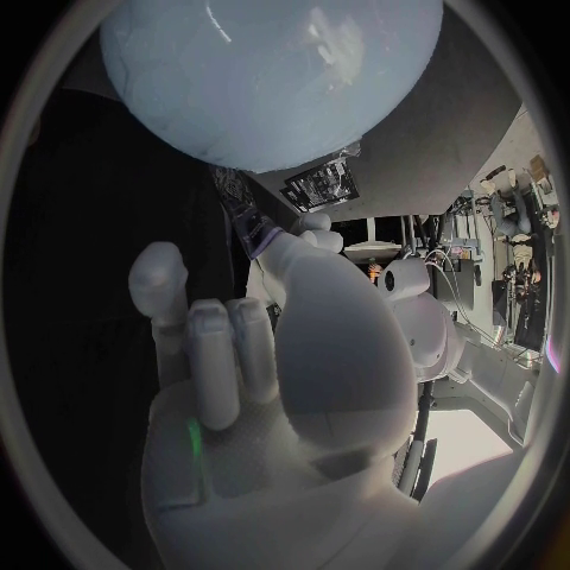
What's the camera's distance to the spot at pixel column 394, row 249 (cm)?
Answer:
Approx. 135 cm
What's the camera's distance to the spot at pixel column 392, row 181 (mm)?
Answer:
Approx. 341 mm
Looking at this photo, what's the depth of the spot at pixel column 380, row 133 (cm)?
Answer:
Approx. 22 cm
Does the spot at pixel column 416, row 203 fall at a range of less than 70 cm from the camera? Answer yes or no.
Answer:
Yes
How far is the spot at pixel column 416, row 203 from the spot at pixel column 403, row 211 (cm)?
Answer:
Approx. 7 cm
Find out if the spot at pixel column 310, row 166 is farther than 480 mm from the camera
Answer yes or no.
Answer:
No
